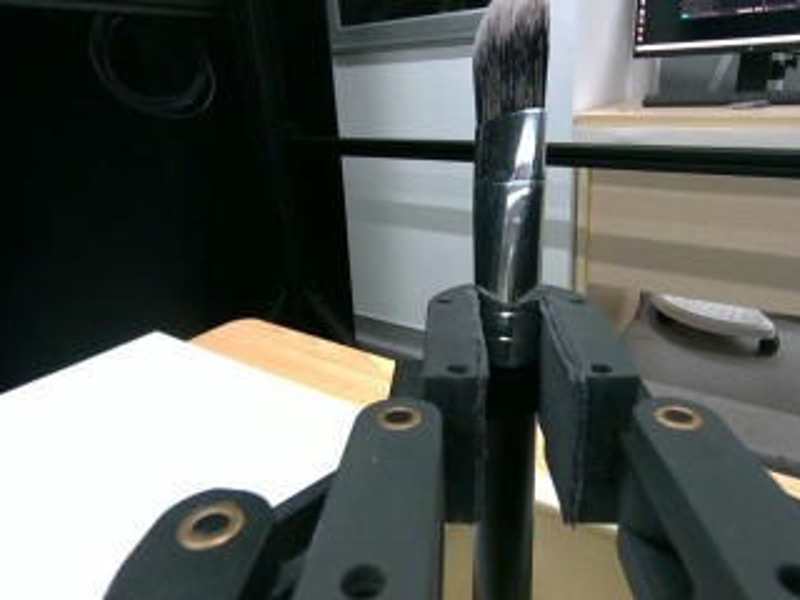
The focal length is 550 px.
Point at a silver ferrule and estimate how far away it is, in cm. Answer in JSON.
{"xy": [511, 148], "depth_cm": 8.2}
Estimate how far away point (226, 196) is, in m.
1.470
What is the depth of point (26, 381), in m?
1.192
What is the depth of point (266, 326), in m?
0.586
